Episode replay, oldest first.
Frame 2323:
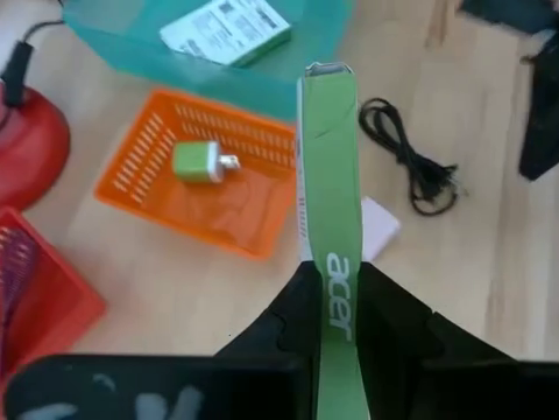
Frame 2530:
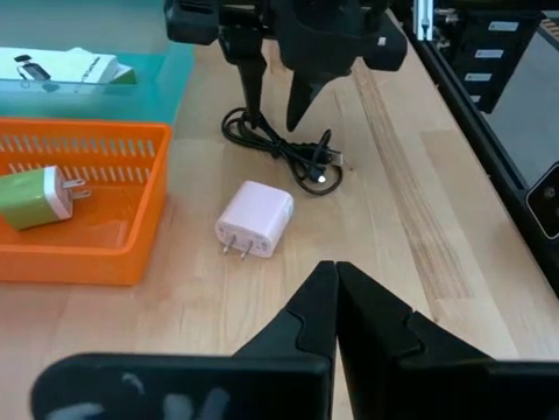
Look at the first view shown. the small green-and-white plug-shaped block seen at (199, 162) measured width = 3.6 centimetres
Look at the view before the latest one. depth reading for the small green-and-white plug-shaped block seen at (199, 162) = 32.7 centimetres
